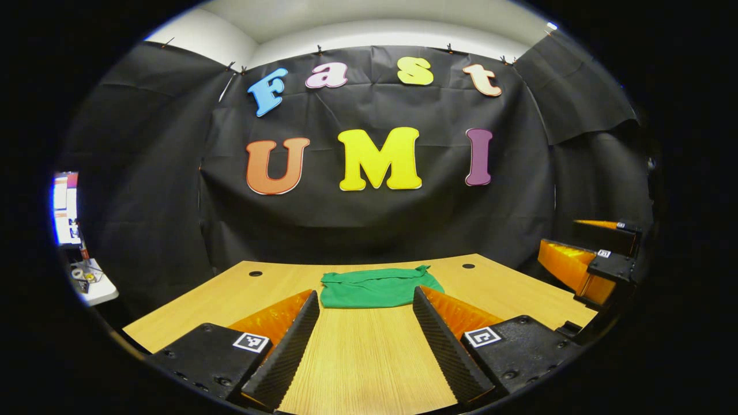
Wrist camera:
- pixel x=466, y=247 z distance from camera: 81.0cm
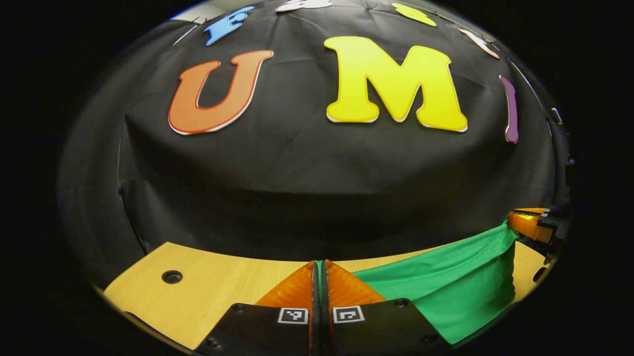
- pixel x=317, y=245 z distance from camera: 39.2cm
